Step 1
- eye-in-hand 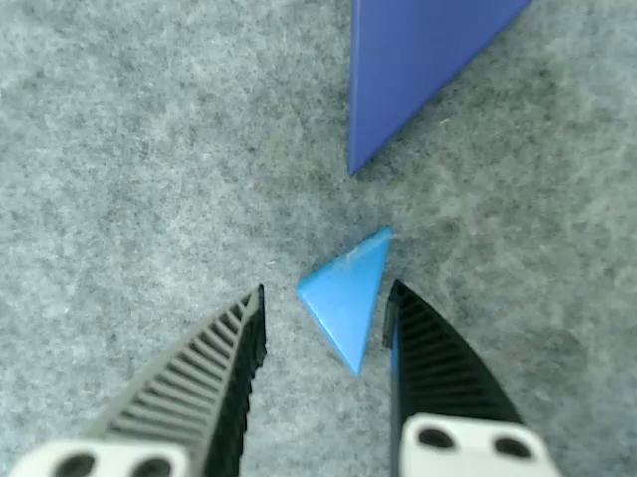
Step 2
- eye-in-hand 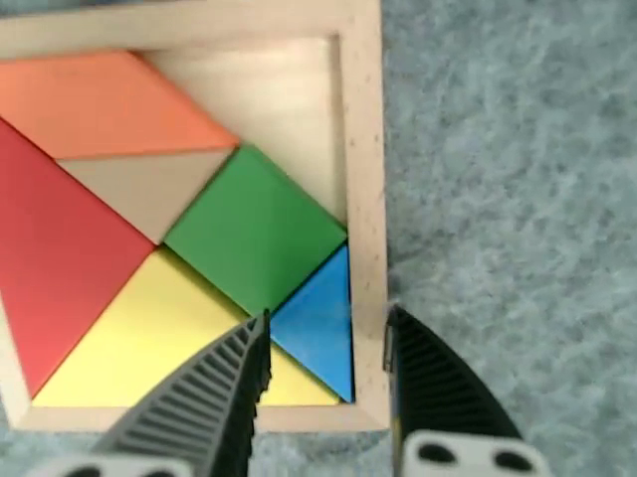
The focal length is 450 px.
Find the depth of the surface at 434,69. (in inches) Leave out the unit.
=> 4.4
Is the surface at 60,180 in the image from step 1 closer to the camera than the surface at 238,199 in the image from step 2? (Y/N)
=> N
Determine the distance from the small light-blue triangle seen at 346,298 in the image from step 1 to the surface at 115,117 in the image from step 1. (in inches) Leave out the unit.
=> 3.5
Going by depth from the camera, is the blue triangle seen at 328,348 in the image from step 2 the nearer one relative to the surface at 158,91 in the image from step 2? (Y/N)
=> N
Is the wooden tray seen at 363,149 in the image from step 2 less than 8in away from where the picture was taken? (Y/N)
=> Y
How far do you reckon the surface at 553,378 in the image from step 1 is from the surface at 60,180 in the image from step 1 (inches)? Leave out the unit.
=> 6.7
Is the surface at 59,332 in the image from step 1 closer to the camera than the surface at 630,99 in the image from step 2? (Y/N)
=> N
